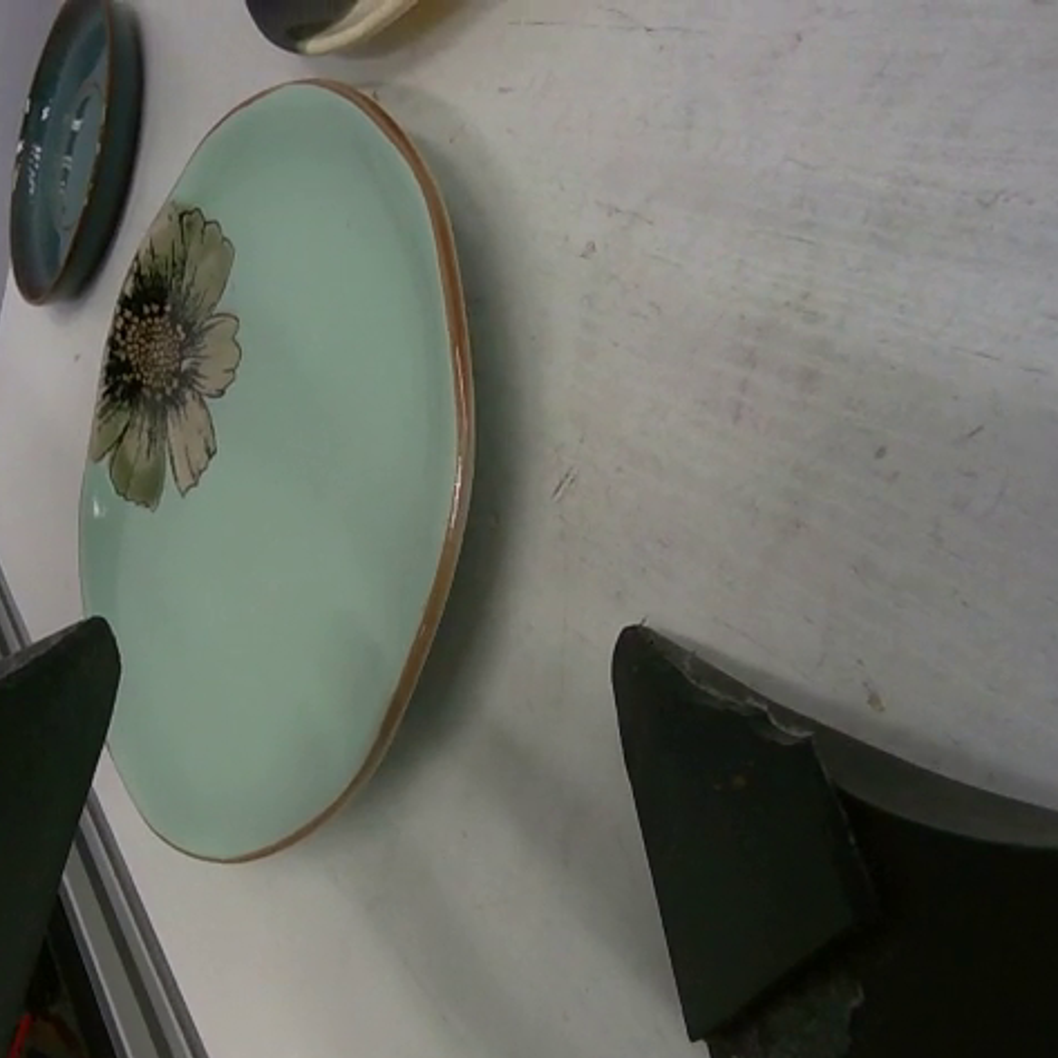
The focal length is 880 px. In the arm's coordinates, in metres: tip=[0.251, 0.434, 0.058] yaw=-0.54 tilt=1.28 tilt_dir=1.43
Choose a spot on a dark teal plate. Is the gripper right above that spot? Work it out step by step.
Dark teal plate: pixel (83, 99)
Going straight down, the gripper lands at: (520, 658)
Offset right in the picture ≈ -0.250 m
Offset up in the picture ≈ 0.270 m
Picture right, in the arm's axes = (cos(yaw), sin(yaw)) = (cos(-0.54), sin(-0.54)) = (0.858, -0.514)
Picture up, in the arm's axes = (-sin(yaw), cos(yaw)) = (0.514, 0.858)
Move = offset right * picture right + offset up * picture up = -0.250 * (0.858, -0.514) + 0.270 * (0.514, 0.858) = (-0.076, 0.360) m
Target = tip + move = (0.251, 0.434) + (-0.076, 0.360) = (0.175, 0.794) m
Length of the move = sqrt((-0.076)^2 + 0.360^2) = 0.368 m
Lined up (within 0.02 m)? 0.368 >= 0.02, so no
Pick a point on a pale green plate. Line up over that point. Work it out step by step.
Pale green plate: pixel (278, 482)
Going straight down, the gripper lands at: (520, 658)
Offset right in the picture ≈ -0.085 m
Offset up in the picture ≈ 0.053 m
Picture right, in the arm's axes = (cos(yaw), sin(yaw)) = (cos(-0.54), sin(-0.54)) = (0.858, -0.514)
Picture up, in the arm's axes = (-sin(yaw), cos(yaw)) = (0.514, 0.858)
Move = offset right * picture right + offset up * picture up = -0.085 * (0.858, -0.514) + 0.053 * (0.514, 0.858) = (-0.046, 0.089) m
Target = tip + move = (0.251, 0.434) + (-0.046, 0.089) = (0.205, 0.523) m
Length of the move = sqrt((-0.046)^2 + 0.089^2) = 0.100 m
Lined up before the move (within 0.02 m)? 0.100 >= 0.02, so no
